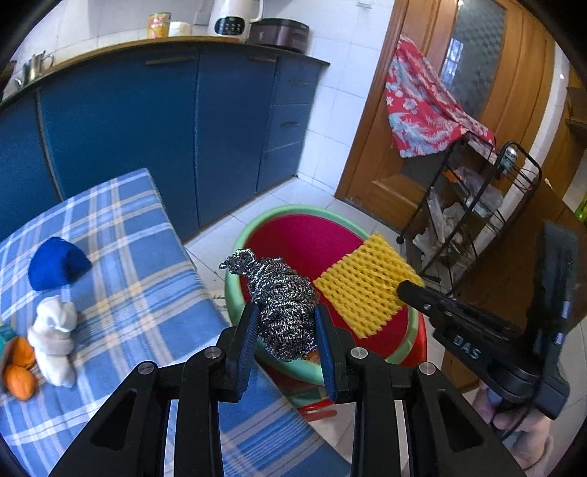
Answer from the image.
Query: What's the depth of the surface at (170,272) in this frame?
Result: 19.6 centimeters
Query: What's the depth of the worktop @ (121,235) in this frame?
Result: 21.1 centimeters
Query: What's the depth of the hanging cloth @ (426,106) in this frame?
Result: 72.6 centimeters
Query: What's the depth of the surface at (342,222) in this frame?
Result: 34.2 centimeters
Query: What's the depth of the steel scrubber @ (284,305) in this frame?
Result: 11.9 centimeters
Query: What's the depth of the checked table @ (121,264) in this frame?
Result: 18.7 centimeters
